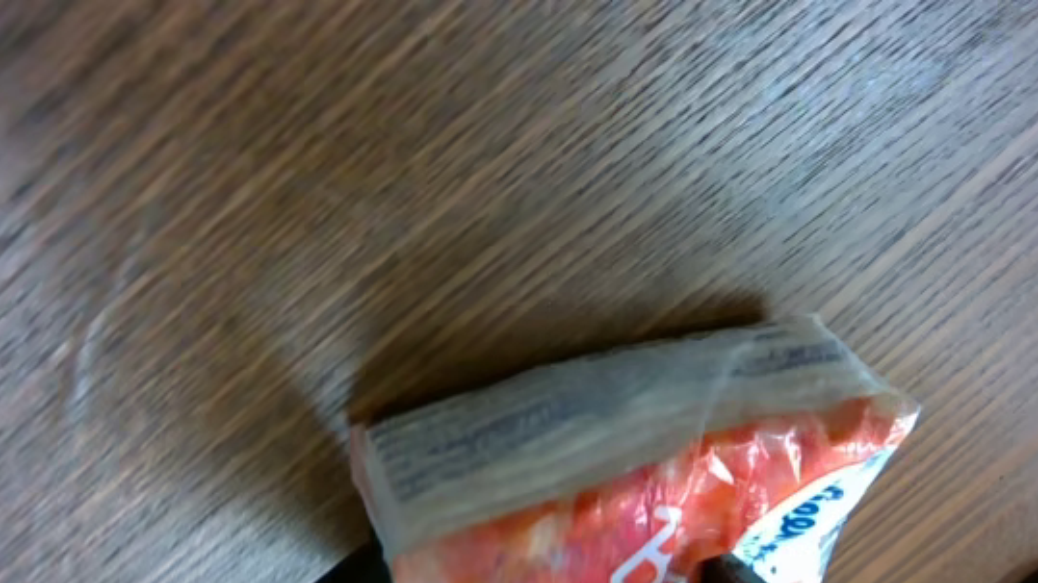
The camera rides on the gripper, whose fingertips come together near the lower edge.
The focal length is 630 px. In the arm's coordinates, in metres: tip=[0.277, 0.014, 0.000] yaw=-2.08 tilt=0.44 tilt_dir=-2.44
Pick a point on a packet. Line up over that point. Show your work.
Packet: at (655, 455)
Spot straight below the gripper: (543, 573)
Offset right in the picture: about 0.013 m
Offset up in the picture: about 0.026 m
Picture right, in the arm's axes = (cos(yaw), sin(yaw)) = (cos(-2.08), sin(-2.08)) = (-0.487, -0.873)
Picture up, in the arm's axes = (-sin(yaw), cos(yaw)) = (0.873, -0.487)
Move = offset right * picture right + offset up * picture up = 0.013 * (-0.487, -0.873) + 0.026 * (0.873, -0.487) = (0.016, -0.024) m
Goal = tip + move = (0.277, 0.014) + (0.016, -0.024) = (0.293, -0.010) m
Length of the move = sqrt(0.016^2 + (-0.024)^2) = 0.029 m
Already lined up (within 0.02 m)? 0.029 >= 0.02, so no
